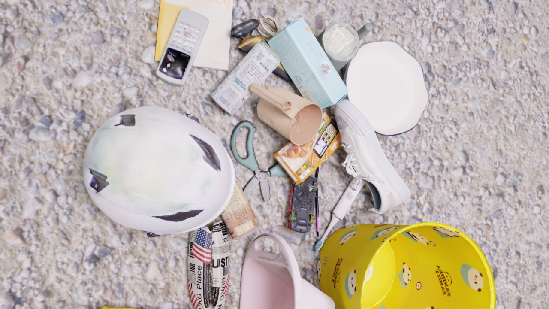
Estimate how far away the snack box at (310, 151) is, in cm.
79.5
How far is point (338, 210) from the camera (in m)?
0.809
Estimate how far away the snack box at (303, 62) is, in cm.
76.9
